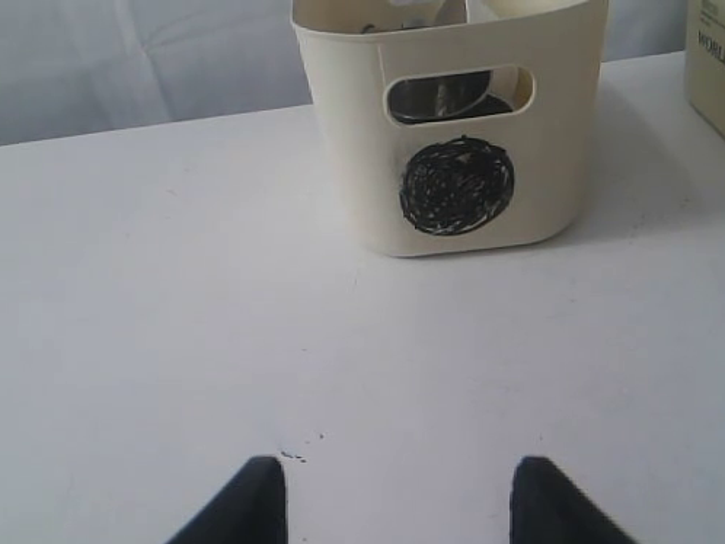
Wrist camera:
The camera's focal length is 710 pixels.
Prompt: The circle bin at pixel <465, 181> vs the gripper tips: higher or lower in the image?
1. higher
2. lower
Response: 1.

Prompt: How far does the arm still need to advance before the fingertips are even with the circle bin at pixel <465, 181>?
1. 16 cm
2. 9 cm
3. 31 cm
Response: 3.

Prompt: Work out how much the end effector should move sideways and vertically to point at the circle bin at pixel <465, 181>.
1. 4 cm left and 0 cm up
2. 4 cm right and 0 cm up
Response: 2.

